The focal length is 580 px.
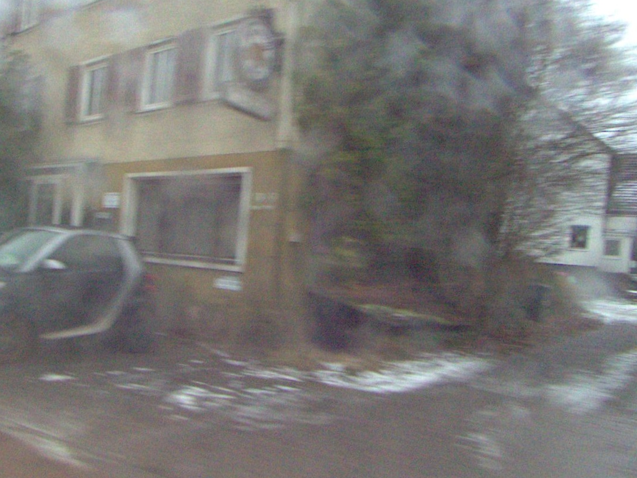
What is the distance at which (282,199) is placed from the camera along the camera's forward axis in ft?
28.6

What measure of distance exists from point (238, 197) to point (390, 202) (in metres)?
2.65

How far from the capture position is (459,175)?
1178cm

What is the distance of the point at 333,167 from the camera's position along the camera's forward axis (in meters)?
9.19

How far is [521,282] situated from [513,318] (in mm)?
2534

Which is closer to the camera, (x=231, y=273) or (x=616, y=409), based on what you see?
(x=616, y=409)

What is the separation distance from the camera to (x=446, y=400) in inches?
272

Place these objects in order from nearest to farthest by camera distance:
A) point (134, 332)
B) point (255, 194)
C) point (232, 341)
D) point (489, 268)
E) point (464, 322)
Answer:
point (134, 332), point (232, 341), point (255, 194), point (464, 322), point (489, 268)

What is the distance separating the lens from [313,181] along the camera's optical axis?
30.1 ft

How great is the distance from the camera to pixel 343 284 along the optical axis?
9.88 meters

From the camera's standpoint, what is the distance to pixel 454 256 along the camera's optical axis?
11.9 m

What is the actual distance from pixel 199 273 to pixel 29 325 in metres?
3.83

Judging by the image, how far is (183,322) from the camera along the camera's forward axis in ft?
31.5

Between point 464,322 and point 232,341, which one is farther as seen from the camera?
point 464,322

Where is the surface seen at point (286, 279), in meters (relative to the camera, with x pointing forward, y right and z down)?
(8.74, -0.49, 0.60)

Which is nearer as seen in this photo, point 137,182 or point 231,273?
point 231,273

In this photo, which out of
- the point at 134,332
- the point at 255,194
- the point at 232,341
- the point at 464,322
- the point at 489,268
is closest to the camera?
the point at 134,332

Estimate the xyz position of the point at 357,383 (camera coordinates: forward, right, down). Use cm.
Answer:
(707, 47, 169)

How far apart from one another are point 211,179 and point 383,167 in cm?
287

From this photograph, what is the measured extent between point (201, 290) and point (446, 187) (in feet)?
18.5

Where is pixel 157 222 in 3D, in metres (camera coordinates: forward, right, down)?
(11.13, -3.16, -0.33)

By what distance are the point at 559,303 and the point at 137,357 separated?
1691 centimetres

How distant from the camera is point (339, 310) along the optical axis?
10.1 metres
